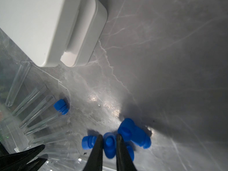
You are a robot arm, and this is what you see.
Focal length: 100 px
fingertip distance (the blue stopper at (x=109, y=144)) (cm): 1.3
